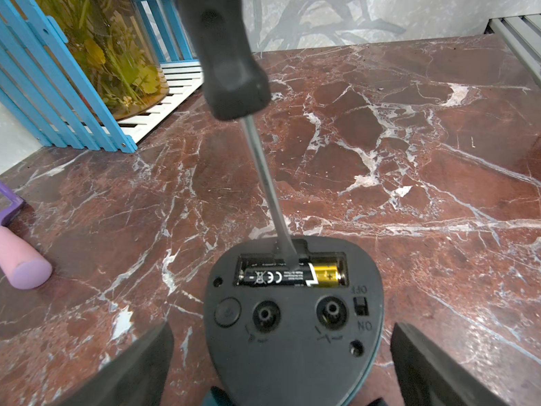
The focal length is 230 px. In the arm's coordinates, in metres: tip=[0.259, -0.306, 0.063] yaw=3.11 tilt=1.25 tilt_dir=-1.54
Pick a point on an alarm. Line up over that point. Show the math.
Alarm: pixel (294, 356)
Going straight down, the gripper lands at: (281, 337)
Error right in the picture ≈ 0.005 m
Error up in the picture ≈ -0.007 m
Picture right, in the arm's axes = (cos(yaw), sin(yaw)) = (cos(3.11), sin(3.11)) = (-1.000, 0.032)
Picture up, in the arm's axes = (-sin(yaw), cos(yaw)) = (-0.032, -1.000)
Move = error right * picture right + error up * picture up = 0.005 * (-1.000, 0.032) + (-0.007) * (-0.032, -1.000) = (-0.005, 0.007) m
New position = tip + move = (0.259, -0.306) + (-0.005, 0.007) = (0.254, -0.299) m
Length of the move = sqrt((-0.005)^2 + 0.007^2) = 0.009 m
Already lined up (within 0.02 m)? 0.009 < 0.02, so yes
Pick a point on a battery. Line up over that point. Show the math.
Battery: pixel (291, 275)
Going straight down, the gripper lands at: (281, 337)
Error right in the picture ≈ 0.005 m
Error up in the picture ≈ 0.027 m
Picture right, in the arm's axes = (cos(yaw), sin(yaw)) = (cos(3.11), sin(3.11)) = (-1.000, 0.032)
Picture up, in the arm's axes = (-sin(yaw), cos(yaw)) = (-0.032, -1.000)
Move = error right * picture right + error up * picture up = 0.005 * (-1.000, 0.032) + 0.027 * (-0.032, -1.000) = (-0.006, -0.027) m
New position = tip + move = (0.259, -0.306) + (-0.006, -0.027) = (0.253, -0.333) m
Length of the move = sqrt((-0.006)^2 + (-0.027)^2) = 0.028 m
Already lined up (within 0.02 m)? 0.028 >= 0.02, so no
